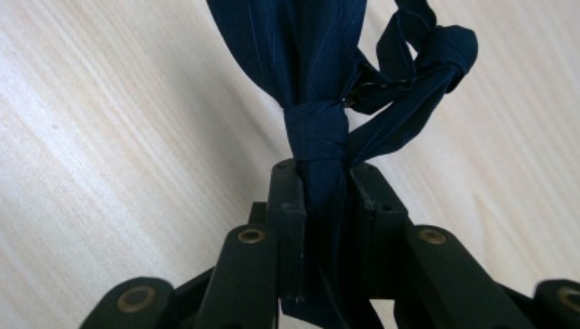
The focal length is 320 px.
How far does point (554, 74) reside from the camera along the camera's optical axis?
19.4 centimetres

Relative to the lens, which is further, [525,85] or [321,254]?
[525,85]

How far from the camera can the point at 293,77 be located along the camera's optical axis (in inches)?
3.32

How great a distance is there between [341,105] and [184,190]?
0.082 metres

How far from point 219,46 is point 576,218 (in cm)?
23.0

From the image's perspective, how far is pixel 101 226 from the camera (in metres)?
0.128

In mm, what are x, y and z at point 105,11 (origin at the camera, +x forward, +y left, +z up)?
(132, 76, 63)

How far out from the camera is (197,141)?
0.456 feet

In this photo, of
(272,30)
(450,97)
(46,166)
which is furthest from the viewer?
(450,97)

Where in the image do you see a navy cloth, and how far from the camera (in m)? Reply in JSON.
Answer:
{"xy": [307, 55], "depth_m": 0.081}

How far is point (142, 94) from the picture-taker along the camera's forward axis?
134mm

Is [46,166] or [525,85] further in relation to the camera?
[525,85]

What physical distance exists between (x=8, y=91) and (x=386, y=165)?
0.535 feet

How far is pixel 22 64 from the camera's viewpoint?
12.4 centimetres

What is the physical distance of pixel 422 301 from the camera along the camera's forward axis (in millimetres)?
63

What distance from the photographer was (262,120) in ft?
0.482

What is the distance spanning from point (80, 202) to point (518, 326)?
141mm

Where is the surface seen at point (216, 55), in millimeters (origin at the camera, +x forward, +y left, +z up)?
(143, 32, 48)
